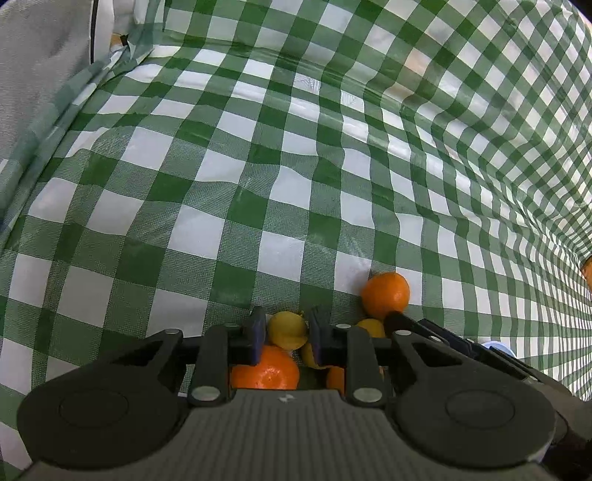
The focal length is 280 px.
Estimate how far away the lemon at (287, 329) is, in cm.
16.0
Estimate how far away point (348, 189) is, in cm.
24.4
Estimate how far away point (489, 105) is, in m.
0.300
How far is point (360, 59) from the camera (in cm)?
28.3
